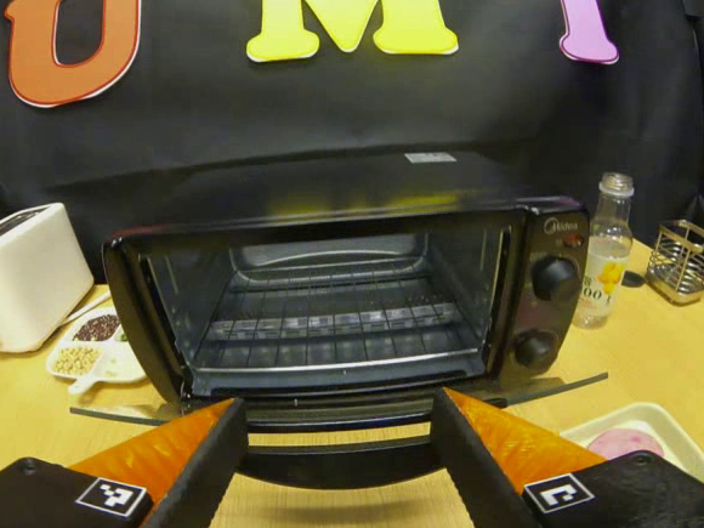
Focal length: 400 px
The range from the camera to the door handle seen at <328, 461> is 0.136 meters.
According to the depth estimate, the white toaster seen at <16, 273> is 0.328 meters from the camera.
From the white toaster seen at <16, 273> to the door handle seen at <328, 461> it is 0.435 meters.
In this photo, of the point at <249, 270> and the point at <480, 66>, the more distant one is the point at <480, 66>.
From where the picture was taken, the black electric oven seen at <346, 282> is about 0.418 meters away.
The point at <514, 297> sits 0.254 meters from the camera.
